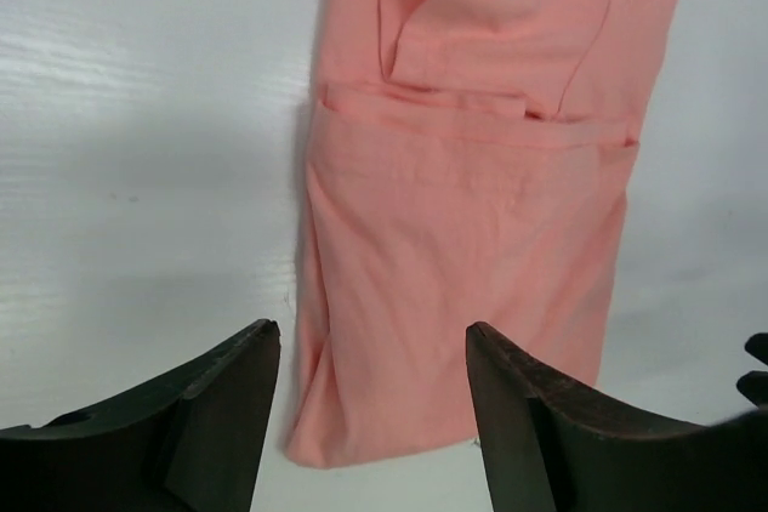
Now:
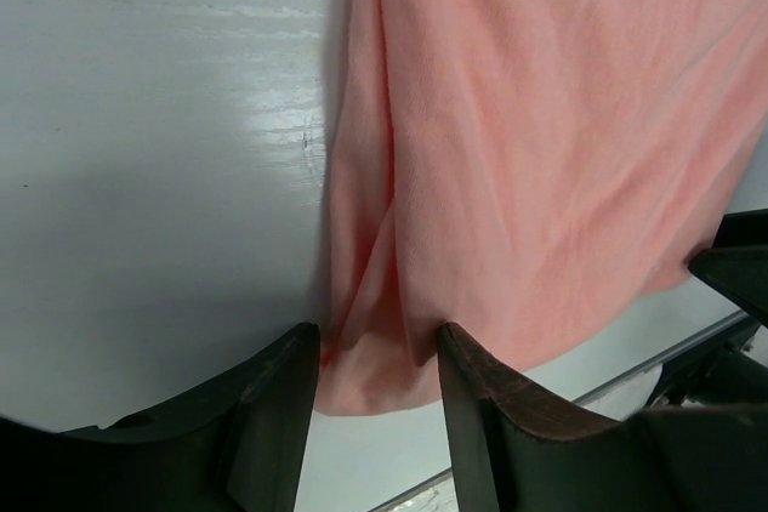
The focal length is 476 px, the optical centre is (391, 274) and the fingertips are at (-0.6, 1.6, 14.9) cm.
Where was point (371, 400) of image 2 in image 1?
[327, 457]
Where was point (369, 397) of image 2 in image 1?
[325, 454]
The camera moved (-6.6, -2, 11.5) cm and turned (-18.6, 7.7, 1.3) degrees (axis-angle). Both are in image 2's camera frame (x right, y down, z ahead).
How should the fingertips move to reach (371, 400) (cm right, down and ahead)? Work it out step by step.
In image 1: (327, 457)
Lens distortion: small
With the camera's turn undone = (327, 457) rotated by (18.6, -7.7, -1.3) degrees = (269, 298)
Disparity in x = 269 − 371 = -102 px
Pixels from centre = 269 − 391 = -122 px
Depth = (focal length × move right − pixels from centre × move ahead) / disparity = (476 × (-6.6) − (-122) × 11.5) / (-102) = (-3141.6 − (-1403)) / (-102) = -1738.6 / (-102) = 17.0 cm
Right of the camera = (x − centre x) × depth / focal length = (371 − 391) × 17.0 / 476 = -0.7 cm
Down from the camera = (y − centre y) × depth / focal length = (400 − 274) × 17.0 / 476 = 4.5 cm
From the fingertips = (right, down, depth) − fingertips = (-0.7, 4.5, 17.0) − (-0.6, 1.6, 14.9) = (-0.1, 2.9, 2.1) cm
Between the fingers? no
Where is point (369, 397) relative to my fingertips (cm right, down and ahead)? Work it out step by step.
In image 1: (325, 454)
Lens distortion: small
With the camera's turn undone = (325, 454) rotated by (18.6, -7.7, -1.3) degrees = (267, 296)
Disparity in x = 267 − 369 = -102 px
Pixels from centre = 267 − 391 = -124 px
Depth = (focal length × move right − pixels from centre × move ahead) / disparity = (476 × (-6.6) − (-124) × 11.5) / (-102) = (-3141.6 − (-1426)) / (-102) = -1715.6 / (-102) = 16.8 cm
Right of the camera = (x − centre x) × depth / focal length = (369 − 391) × 16.8 / 476 = -0.8 cm
Down from the camera = (y − centre y) × depth / focal length = (397 − 274) × 16.8 / 476 = 4.3 cm
From the fingertips = (right, down, depth) − fingertips = (-0.8, 4.3, 16.8) − (-0.6, 1.6, 14.9) = (-0.2, 2.7, 1.9) cm
Between the fingers? no
